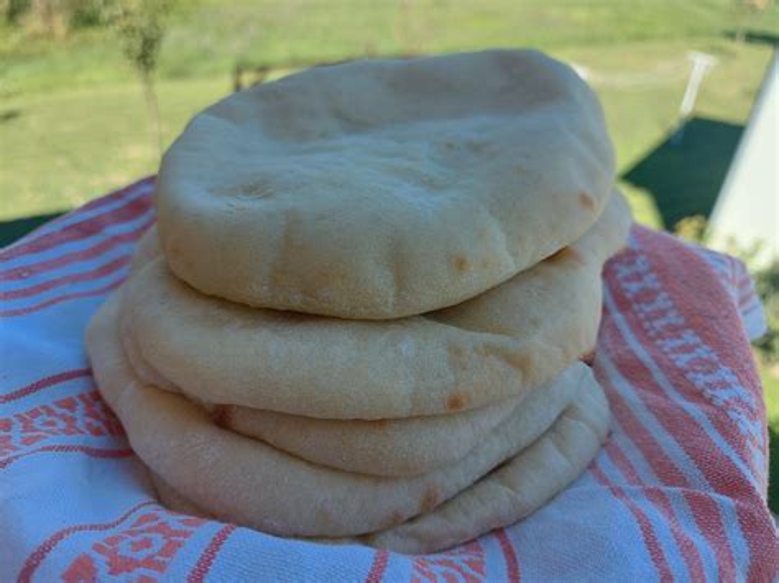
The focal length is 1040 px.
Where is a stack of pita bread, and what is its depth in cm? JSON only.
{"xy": [373, 302], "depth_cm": 33.6}
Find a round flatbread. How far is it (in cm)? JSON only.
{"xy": [378, 353], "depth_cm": 33.5}
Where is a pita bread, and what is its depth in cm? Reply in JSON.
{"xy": [275, 473], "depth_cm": 34.4}
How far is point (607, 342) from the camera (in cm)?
45.8
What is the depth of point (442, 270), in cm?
33.7
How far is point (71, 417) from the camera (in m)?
0.385
